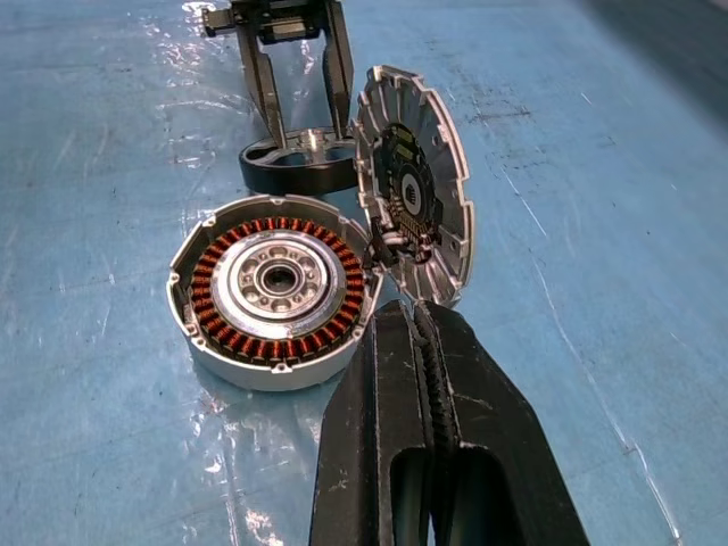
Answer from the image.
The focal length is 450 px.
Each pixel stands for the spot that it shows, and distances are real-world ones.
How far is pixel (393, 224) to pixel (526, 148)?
0.185 m.
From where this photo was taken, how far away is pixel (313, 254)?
0.210 m.
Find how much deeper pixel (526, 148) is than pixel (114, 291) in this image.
0.105 m.
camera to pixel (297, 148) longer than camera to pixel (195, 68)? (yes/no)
No.
